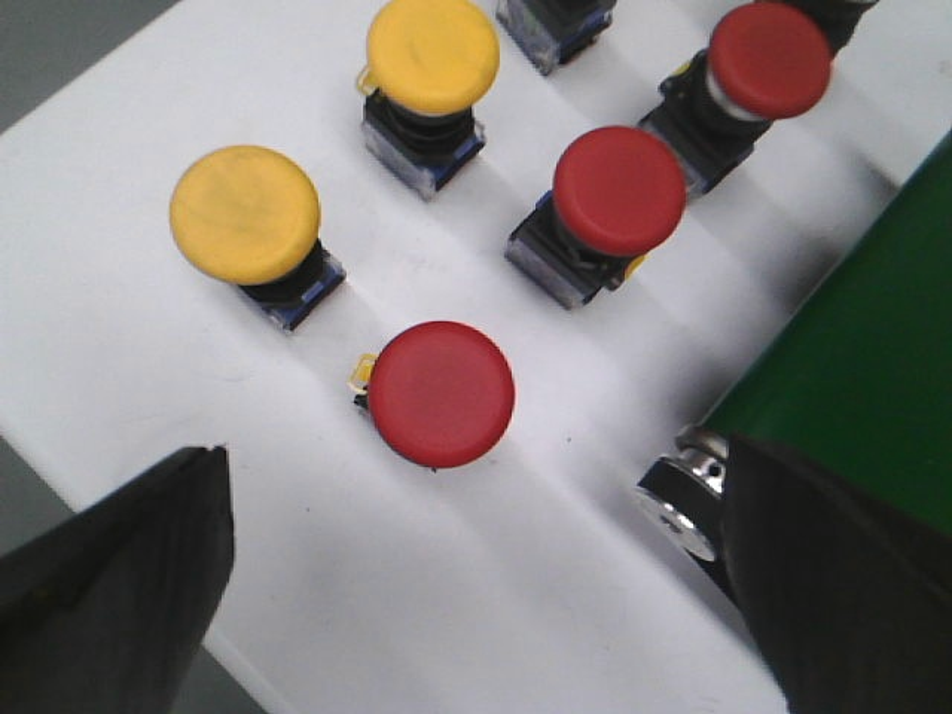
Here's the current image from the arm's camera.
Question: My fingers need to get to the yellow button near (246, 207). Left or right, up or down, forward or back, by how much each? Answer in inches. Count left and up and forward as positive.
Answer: +2.3, +1.3, +3.7

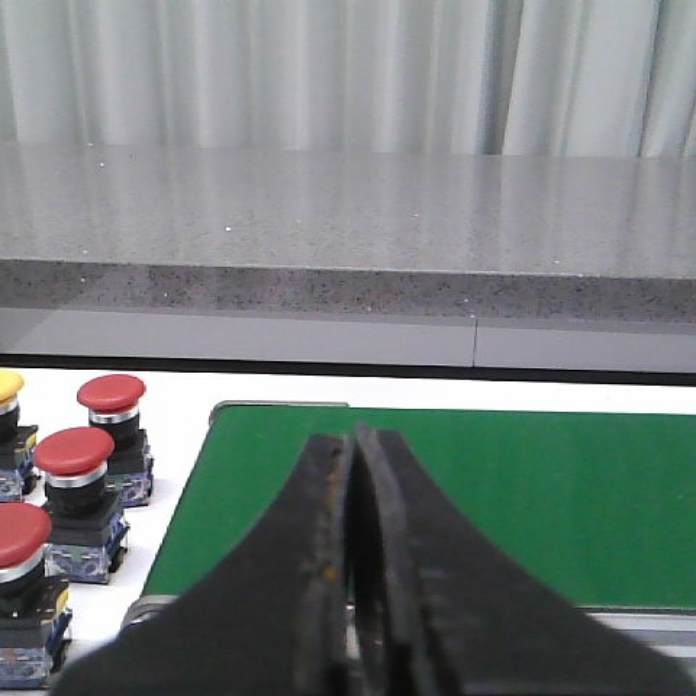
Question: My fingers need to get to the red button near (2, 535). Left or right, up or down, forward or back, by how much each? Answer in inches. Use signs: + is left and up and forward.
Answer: +5.5, -4.5, +5.9

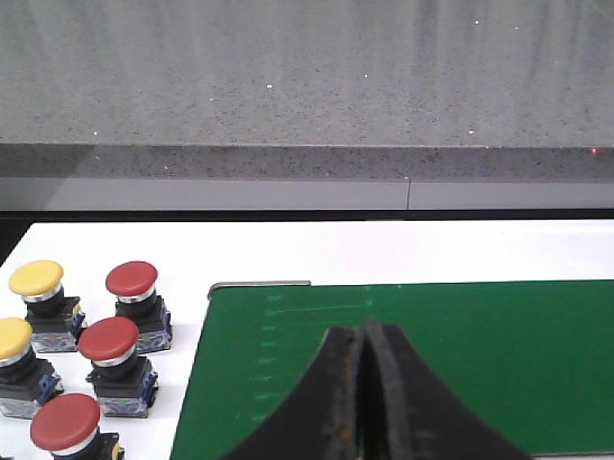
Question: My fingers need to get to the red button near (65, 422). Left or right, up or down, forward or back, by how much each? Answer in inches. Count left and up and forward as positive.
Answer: +6.7, -5.7, +6.9

